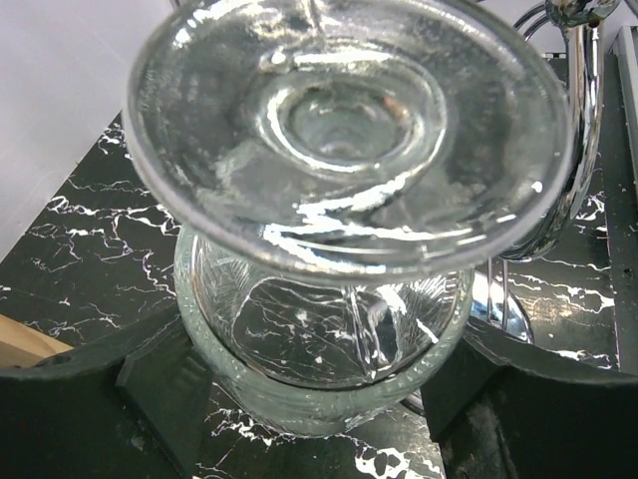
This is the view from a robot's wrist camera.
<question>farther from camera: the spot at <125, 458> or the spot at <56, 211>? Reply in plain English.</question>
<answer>The spot at <56, 211> is further.</answer>
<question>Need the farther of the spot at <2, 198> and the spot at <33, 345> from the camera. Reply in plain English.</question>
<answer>The spot at <2, 198> is the farther one.</answer>
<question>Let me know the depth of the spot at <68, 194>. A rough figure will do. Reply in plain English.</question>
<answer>Depth: 56 centimetres.</answer>
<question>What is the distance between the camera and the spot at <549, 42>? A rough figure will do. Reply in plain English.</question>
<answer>Its depth is about 59 centimetres.</answer>
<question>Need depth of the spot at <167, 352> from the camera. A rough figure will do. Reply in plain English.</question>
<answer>Around 9 centimetres.</answer>
